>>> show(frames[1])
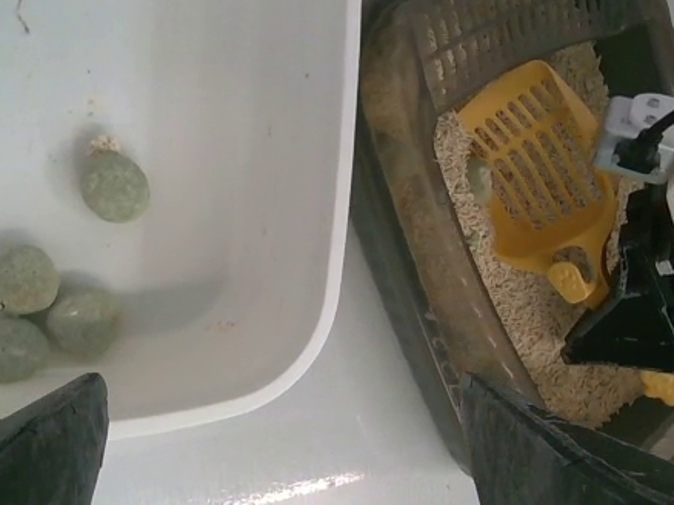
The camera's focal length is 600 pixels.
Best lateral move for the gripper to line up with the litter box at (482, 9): right.
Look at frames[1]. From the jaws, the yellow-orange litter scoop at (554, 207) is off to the right as seen in the photo.
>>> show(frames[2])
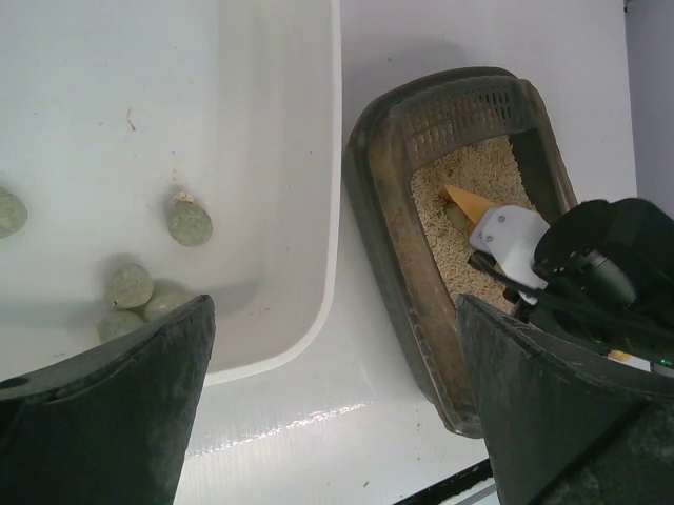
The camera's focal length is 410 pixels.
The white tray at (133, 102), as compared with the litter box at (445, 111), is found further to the left in the image.
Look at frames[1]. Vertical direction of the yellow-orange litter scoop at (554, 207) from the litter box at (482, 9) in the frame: down
